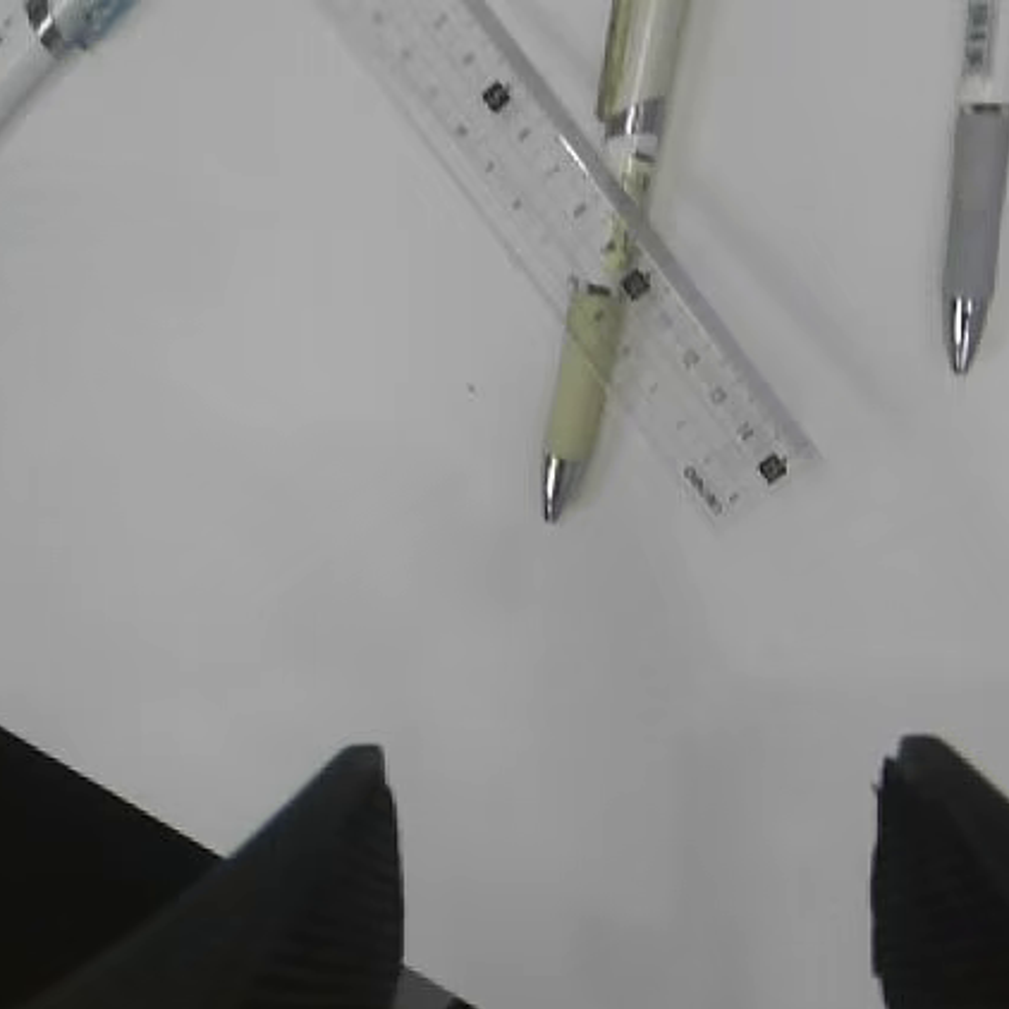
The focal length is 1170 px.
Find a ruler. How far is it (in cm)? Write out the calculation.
Location: (443, 58)
Endpoints: (520, 267), (621, 191)
Size in pixels = sqrt((621 - 520)**2 + (267 - 191)**2) = 126 px
True size ~ 3.0 cm
Depth = focal length * true size / size in pixels = 1170 * 3.0 / 126 = 27.9 cm
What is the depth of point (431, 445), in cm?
28.3
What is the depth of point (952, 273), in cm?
25.9
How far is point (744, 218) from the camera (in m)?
0.267
